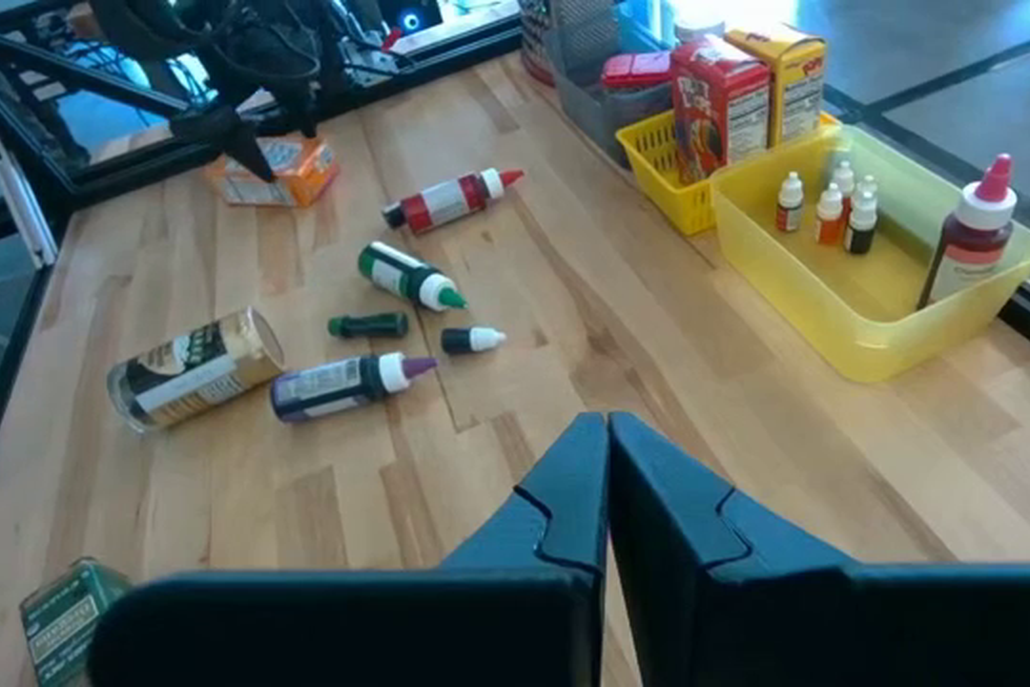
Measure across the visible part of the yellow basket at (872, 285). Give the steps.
Actual span: about 18.9 cm
Edges: (781, 147), (970, 336)
Span in pixels = sqrt((970 - 781)^2 + (336 - 147)^2) = 267 px
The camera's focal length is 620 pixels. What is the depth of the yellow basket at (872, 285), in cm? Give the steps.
Distance = focal length * actual span / span in pixels = 620 * 18.9 / 267 = 43.9 cm
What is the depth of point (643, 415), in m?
0.41
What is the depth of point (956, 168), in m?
1.80
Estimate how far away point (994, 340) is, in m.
0.39
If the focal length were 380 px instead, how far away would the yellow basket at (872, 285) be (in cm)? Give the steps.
Distance = focal length * actual span / span in pixels = 380 * 18.9 / 267 = 26.9 cm
